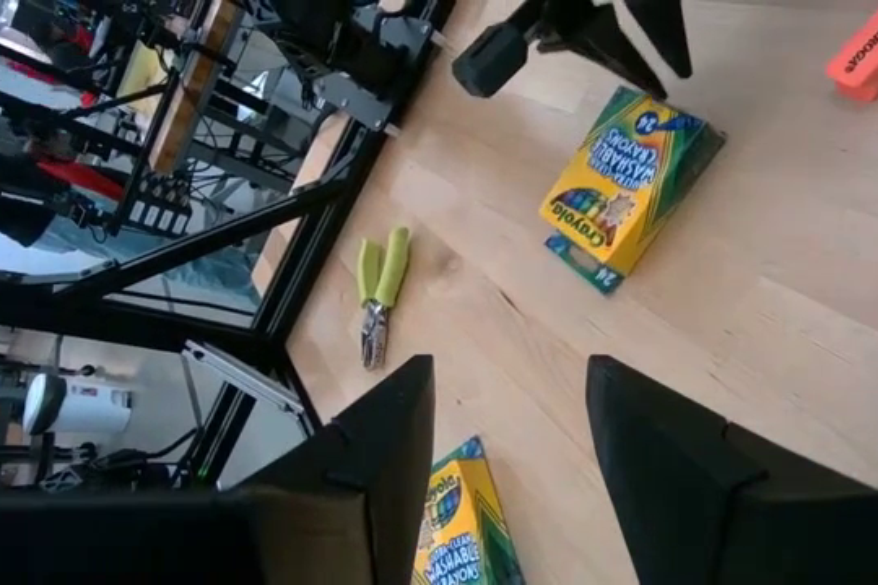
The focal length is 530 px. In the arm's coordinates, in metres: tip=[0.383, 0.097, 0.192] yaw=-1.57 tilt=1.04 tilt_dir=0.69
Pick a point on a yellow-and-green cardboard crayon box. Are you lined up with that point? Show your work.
Yellow-and-green cardboard crayon box: at (464, 551)
Spot straight below the gripper: (820, 439)
Offset right in the image: about -0.207 m
Offset up in the image: about -0.059 m
Image right, in the arm's axes = (cos(yaw), sin(yaw)) = (cos(-1.57), sin(-1.57)) = (0.001, -1.000)
Image up, in the arm's axes = (-sin(yaw), cos(yaw)) = (1.000, 0.001)
Move = offset right * image right + offset up * image up = -0.207 * (0.001, -1.000) + (-0.059) * (1.000, 0.001) = (-0.059, 0.207) m
New position = tip + move = (0.383, 0.097) + (-0.059, 0.207) = (0.324, 0.304) m
Length of the move = sqrt((-0.059)^2 + 0.207^2) = 0.215 m
Lined up (within 0.02 m)? 0.215 >= 0.02, so no
